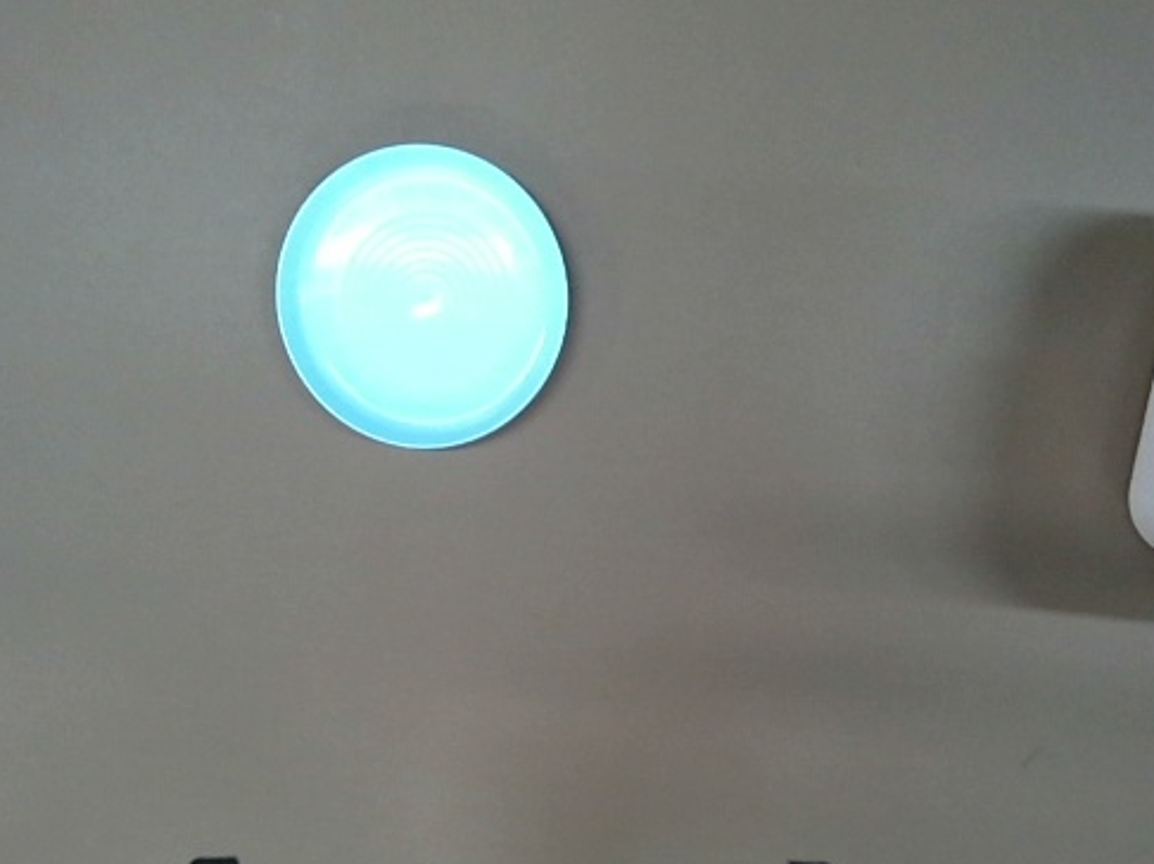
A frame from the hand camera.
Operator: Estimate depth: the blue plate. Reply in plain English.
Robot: It's about 0.585 m away.
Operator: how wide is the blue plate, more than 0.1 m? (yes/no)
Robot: Yes.
